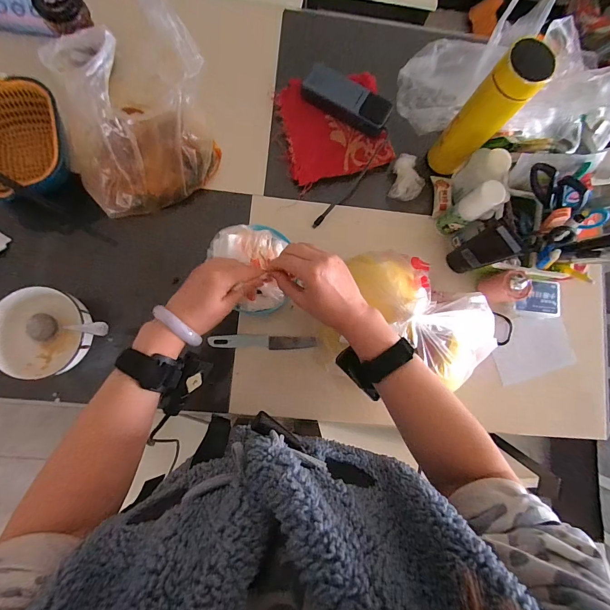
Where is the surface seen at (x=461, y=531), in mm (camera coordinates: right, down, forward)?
(93, 135, 200)

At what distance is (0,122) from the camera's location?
0.538 metres

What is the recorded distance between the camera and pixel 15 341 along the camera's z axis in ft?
1.604

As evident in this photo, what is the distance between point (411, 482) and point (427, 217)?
0.479 meters

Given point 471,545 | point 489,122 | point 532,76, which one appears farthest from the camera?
point 489,122

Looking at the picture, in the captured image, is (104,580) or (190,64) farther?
(190,64)

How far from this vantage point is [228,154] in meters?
0.595

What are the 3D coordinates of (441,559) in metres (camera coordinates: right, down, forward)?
(0.079, 0.147, 0.195)

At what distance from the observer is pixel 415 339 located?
415mm

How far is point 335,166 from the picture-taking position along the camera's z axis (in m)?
0.595

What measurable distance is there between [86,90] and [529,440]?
5.693ft

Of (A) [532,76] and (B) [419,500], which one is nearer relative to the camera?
(B) [419,500]

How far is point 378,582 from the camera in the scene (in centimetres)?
17.4

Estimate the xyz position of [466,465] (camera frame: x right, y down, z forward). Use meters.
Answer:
(0.154, 0.152, 0.320)

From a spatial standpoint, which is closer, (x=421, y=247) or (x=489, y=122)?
(x=489, y=122)

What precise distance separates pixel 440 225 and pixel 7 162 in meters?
0.738

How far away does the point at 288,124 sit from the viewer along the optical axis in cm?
59.8

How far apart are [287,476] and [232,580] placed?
63 millimetres

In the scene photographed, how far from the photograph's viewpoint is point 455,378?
45.6cm

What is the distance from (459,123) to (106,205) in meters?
0.555

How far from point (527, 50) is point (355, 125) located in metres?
0.265

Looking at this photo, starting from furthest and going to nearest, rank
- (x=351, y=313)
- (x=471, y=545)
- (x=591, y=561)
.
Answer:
(x=351, y=313), (x=591, y=561), (x=471, y=545)

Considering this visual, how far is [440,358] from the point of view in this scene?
0.435 m
